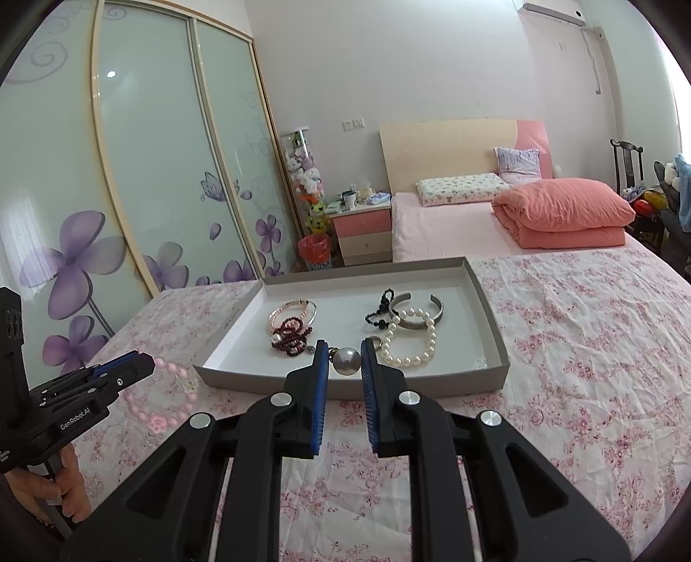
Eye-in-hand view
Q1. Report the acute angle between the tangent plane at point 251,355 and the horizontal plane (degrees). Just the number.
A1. 0

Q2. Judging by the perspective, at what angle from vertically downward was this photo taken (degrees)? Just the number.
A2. 62

